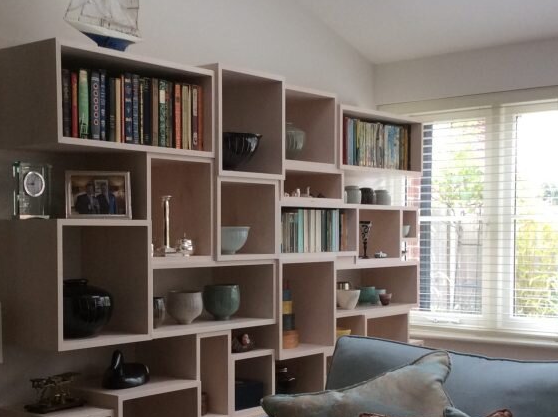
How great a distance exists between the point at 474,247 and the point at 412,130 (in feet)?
2.43

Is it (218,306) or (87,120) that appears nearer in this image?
(87,120)

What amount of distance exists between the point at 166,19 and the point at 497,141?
78.7 inches

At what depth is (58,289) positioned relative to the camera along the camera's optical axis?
2.77 metres

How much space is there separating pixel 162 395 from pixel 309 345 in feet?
2.98

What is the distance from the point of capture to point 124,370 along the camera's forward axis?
3.11 metres

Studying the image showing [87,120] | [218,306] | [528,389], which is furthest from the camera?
[218,306]

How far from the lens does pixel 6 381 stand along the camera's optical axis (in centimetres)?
298

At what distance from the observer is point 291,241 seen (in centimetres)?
393

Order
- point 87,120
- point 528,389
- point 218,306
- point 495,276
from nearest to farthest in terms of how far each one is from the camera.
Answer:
point 528,389 < point 87,120 < point 218,306 < point 495,276

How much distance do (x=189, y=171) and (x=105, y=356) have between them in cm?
82

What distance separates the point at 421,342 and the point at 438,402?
2.56 meters

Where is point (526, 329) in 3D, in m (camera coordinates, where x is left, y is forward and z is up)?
(-1.30, 4.57, -0.64)

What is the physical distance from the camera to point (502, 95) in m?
4.68

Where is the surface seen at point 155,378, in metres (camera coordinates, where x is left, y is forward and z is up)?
(0.49, 3.35, -0.67)

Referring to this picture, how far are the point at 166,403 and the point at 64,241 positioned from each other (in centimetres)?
77

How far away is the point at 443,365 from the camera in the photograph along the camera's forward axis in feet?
8.10

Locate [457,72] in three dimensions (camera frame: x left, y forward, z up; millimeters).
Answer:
(-974, 4840, 739)

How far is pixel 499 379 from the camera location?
2.45 meters

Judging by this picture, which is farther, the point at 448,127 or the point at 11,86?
the point at 448,127

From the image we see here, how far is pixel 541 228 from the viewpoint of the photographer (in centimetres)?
456

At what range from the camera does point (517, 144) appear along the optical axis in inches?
184

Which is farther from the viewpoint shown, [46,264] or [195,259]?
[195,259]
